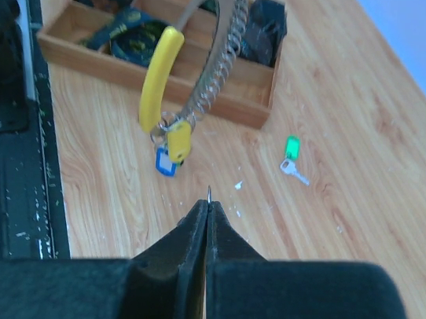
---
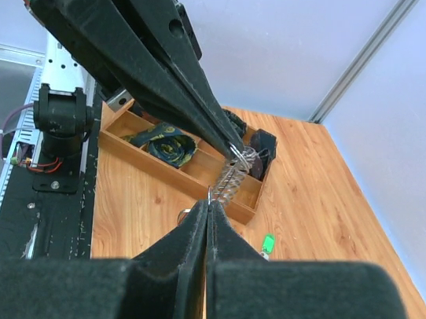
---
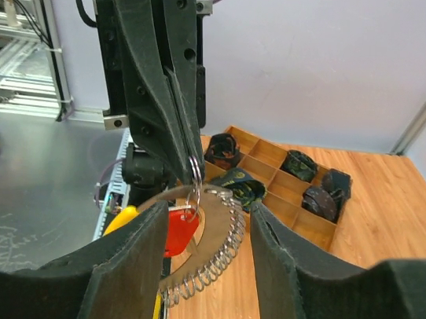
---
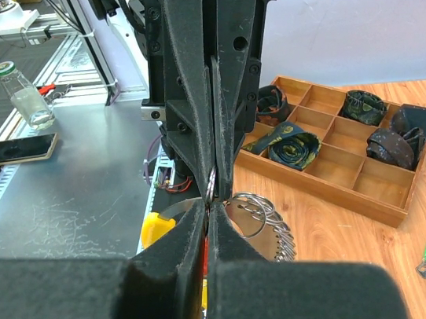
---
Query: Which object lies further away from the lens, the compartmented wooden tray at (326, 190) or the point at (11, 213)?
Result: point at (11, 213)
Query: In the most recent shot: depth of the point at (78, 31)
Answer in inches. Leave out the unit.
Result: 28.8
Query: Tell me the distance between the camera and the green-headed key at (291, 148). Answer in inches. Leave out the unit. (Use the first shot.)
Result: 19.0
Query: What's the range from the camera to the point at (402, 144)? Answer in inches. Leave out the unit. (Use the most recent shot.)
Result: 19.8
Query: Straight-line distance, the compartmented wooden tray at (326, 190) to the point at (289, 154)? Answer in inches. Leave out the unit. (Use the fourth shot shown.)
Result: 3.8
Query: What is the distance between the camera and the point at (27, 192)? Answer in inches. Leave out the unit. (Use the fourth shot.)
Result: 26.3
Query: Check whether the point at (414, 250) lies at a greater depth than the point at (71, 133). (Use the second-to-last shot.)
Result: No
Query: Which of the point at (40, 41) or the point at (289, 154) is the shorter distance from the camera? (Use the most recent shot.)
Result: point at (289, 154)
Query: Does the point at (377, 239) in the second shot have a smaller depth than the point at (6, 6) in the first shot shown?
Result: No
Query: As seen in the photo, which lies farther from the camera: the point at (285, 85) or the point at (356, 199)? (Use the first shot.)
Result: point at (285, 85)
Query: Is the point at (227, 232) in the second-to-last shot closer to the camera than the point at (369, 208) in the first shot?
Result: Yes
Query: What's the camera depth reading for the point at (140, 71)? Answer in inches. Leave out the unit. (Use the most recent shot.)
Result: 20.5
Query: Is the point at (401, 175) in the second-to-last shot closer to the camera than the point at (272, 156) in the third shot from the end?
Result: No
